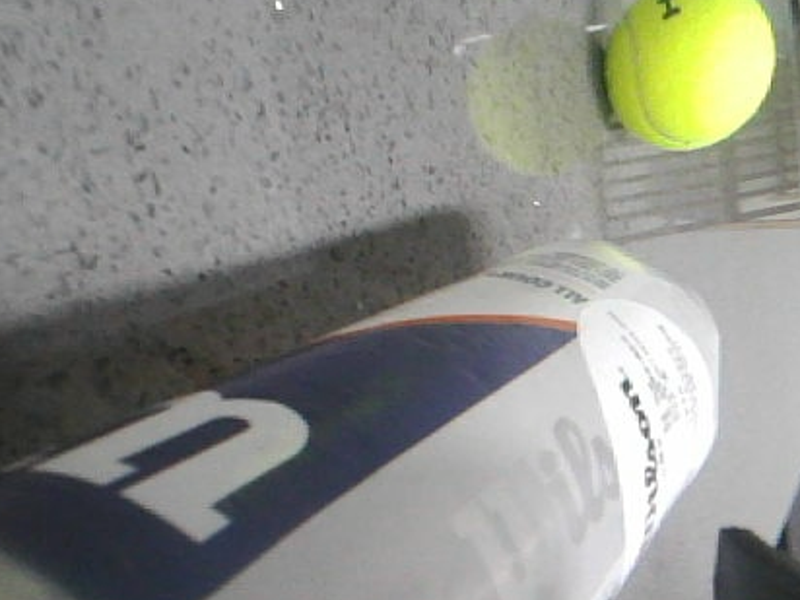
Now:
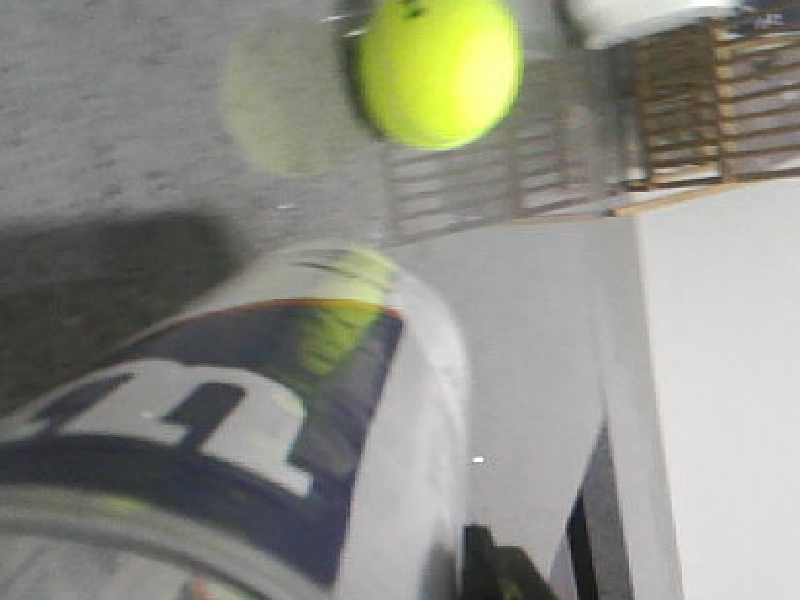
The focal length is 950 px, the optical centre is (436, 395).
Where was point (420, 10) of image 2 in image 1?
[678, 8]
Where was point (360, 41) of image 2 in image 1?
[609, 42]
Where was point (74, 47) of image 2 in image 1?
[374, 49]
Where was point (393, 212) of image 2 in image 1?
[630, 213]
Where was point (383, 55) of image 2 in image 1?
[635, 54]
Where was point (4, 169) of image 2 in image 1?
[316, 162]
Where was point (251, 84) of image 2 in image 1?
[514, 84]
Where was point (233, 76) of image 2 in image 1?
[500, 76]
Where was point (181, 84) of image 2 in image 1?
[457, 84]
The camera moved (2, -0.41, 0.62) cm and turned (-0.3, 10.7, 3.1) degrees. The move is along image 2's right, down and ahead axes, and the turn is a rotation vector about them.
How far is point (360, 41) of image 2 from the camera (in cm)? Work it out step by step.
In image 1: (609, 42)
Lens distortion: small
Without the rotation = (609, 42) rotated by (0.3, -10.7, -3.1) degrees = (411, 37)
Shift in x = 411 − 360 = 51 px
Pixels from centre = 411 − 436 = -25 px
Depth = (focal length × move right − pixels from centre × move ahead) / shift = (950 × 2 − (-25) × 0.62) / 51 = (1900 − (-15.5)) / 51 = 1915.5 / 51 = 37.6 cm
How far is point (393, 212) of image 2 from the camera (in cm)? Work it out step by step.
In image 1: (630, 213)
Lens distortion: small
Without the rotation = (630, 213) rotated by (0.3, -10.7, -3.1) degrees = (440, 206)
Shift in x = 440 − 393 = 47 px
Pixels from centre = 440 − 436 = 4 px
Depth = (focal length × move right − pixels from centre × move ahead) / shift = (950 × 2 − 4 × 0.62) / 47 = (1900 − 2.48) / 47 = 1897.52 / 47 = 40.4 cm
